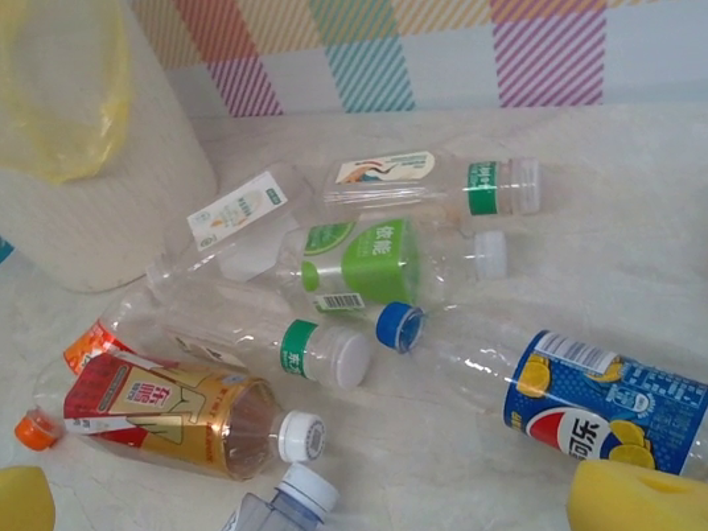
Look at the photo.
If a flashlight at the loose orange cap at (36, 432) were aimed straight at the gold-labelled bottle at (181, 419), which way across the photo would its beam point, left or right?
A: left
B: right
B
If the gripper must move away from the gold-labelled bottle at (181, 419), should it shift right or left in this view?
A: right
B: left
A
